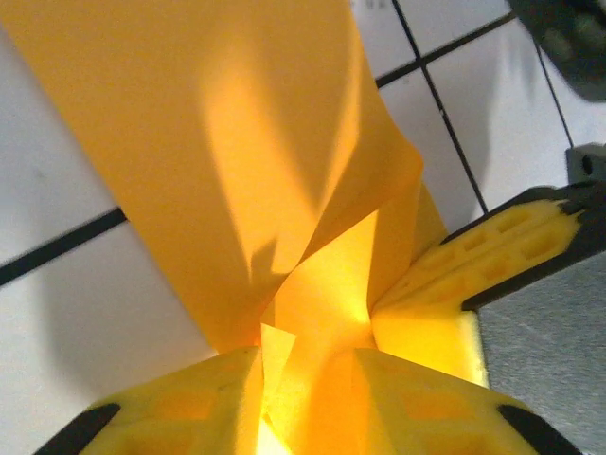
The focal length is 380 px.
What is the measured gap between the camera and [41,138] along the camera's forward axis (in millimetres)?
80

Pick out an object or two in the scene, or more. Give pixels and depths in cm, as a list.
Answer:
- sheet [218,142]: 10.1 cm

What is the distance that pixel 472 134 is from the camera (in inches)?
6.46

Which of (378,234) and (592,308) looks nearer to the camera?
(592,308)

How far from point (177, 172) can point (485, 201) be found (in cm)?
13.2

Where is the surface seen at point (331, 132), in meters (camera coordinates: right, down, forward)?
(0.010, -0.032, 0.122)

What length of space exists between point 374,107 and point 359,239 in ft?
0.162

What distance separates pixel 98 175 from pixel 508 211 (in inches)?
4.59

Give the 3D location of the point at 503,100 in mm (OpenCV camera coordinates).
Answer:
(98, -63, 181)

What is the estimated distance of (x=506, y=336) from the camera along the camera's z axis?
8.6 cm

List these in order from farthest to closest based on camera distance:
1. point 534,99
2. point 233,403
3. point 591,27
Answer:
point 534,99 > point 591,27 > point 233,403

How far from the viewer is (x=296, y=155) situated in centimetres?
11.4

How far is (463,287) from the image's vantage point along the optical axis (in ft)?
0.323

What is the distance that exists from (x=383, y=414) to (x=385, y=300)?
6.1 cm

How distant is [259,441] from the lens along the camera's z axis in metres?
0.100

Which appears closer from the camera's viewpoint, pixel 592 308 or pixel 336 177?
pixel 592 308

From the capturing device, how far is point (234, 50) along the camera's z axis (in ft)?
0.350

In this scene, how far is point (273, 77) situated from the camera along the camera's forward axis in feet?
0.370
